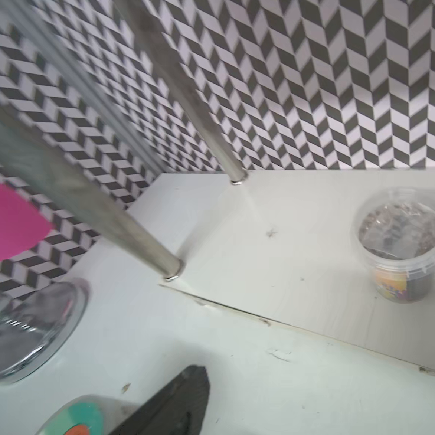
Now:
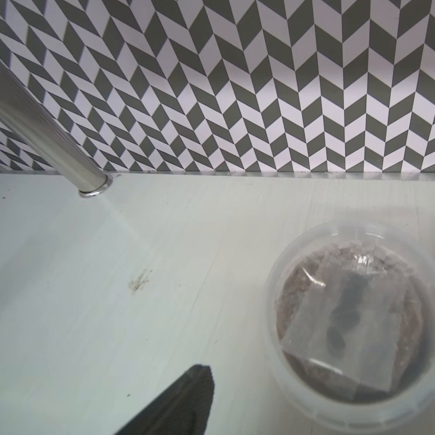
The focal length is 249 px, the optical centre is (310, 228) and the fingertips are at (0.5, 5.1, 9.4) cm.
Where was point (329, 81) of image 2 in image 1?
[397, 97]
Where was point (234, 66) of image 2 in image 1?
[327, 92]
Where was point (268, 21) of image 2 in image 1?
[354, 60]
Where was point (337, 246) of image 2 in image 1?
[392, 202]
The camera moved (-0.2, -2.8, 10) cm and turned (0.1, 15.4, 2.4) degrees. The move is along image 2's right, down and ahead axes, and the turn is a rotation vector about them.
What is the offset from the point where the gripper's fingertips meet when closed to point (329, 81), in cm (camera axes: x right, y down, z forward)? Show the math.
Same point in image 1: (397, 97)
Lens distortion: small, but non-square pixels can throw off triangulation
Depth ≈ 24.6 cm
Right of the camera ≈ 1.9 cm
Down from the camera ≈ -13.6 cm
Offset = (right, down, depth) − fingertips = (1.9, -13.6, 24.6) − (0.5, 5.1, 9.4) = (1.4, -18.7, 15.2) cm
Between the fingers? no
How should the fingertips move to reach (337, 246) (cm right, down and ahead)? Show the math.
Same point in image 1: (392, 202)
Lens distortion: small, but non-square pixels can throw off triangulation
Depth ≈ 10.3 cm
Right of the camera = (x − centre x) × depth / focal length = (337 − 310) × 10.3 / 249 = 1.1 cm
Down from the camera = (y − centre y) × depth / focal length = (246 − 228) × 10.3 / 249 = 0.7 cm
Offset = (right, down, depth) − fingertips = (1.1, 0.7, 10.3) − (0.5, 5.1, 9.4) = (0.6, -4.4, 0.9) cm
Between the fingers? no
